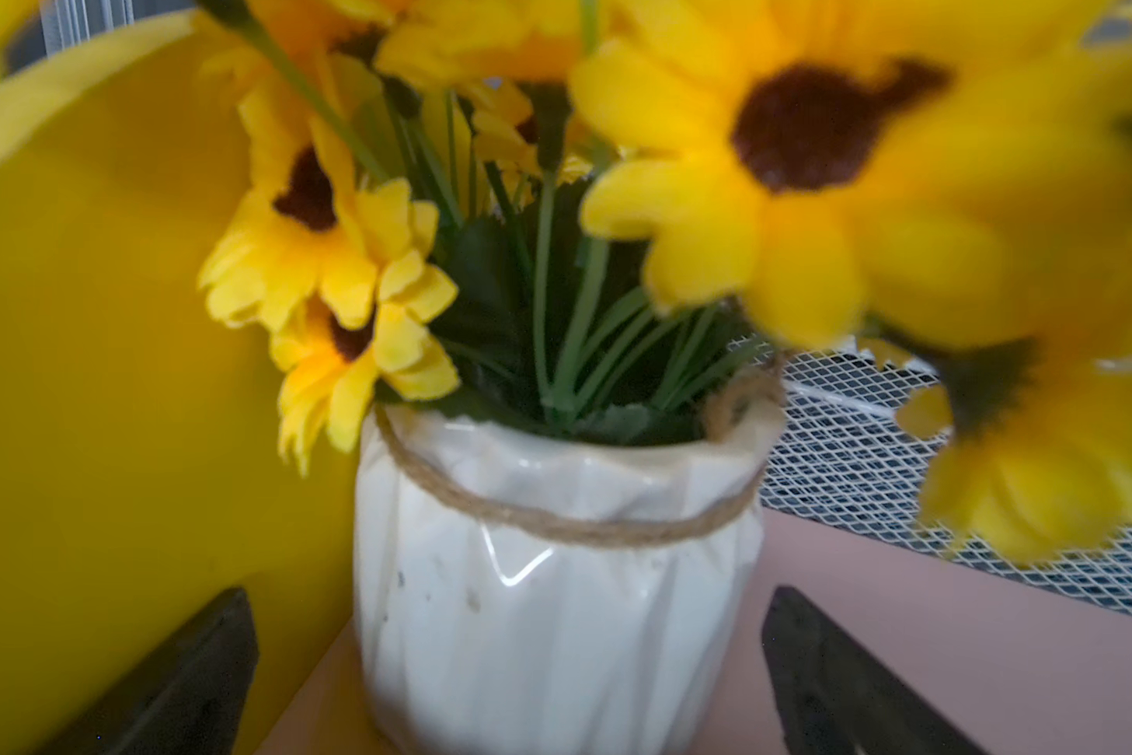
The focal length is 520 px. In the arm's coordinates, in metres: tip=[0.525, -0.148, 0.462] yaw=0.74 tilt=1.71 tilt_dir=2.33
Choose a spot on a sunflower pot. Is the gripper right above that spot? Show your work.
Sunflower pot: pixel (555, 564)
Spot straight below the gripper: (506, 611)
Offset right in the picture: about 0.004 m
Offset up in the picture: about -0.010 m (measured in the arm's xy plane; from this camera angle, the point appears above the landing spot)
Picture right, in the arm's axes = (cos(yaw), sin(yaw)) = (cos(0.74), sin(0.74)) = (0.738, 0.674)
Picture up, in the arm's axes = (-sin(yaw), cos(yaw)) = (-0.674, 0.738)
Move = offset right * picture right + offset up * picture up = 0.004 * (0.738, 0.674) + (-0.010) * (-0.674, 0.738) = (0.010, -0.005) m
Target = tip + move = (0.525, -0.148) + (0.010, -0.005) = (0.535, -0.153) m
Distance to move = sqrt(0.010^2 + (-0.005)^2) = 0.011 m
Lined up (within 0.02 m)? 0.011 < 0.02, so yes
